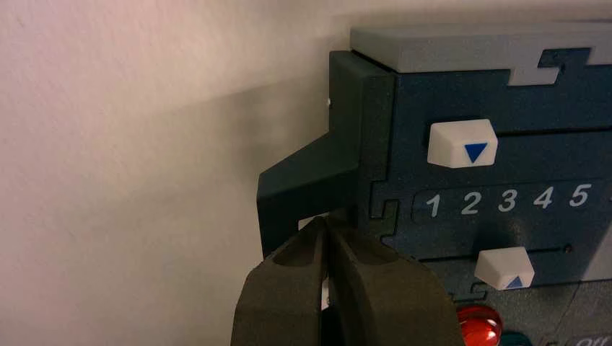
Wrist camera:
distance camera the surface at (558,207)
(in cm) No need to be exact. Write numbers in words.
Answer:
Fourteen centimetres.
